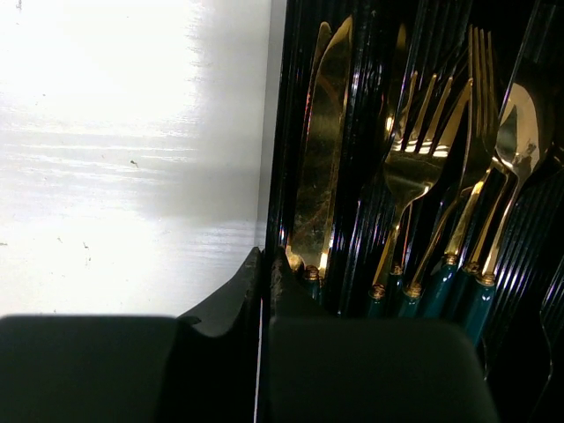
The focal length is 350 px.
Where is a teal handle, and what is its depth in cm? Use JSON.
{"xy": [435, 294], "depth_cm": 16.2}
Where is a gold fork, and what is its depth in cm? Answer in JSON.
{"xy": [414, 163], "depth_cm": 13.8}
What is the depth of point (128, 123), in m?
0.146
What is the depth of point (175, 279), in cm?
17.8
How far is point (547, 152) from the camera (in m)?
0.142
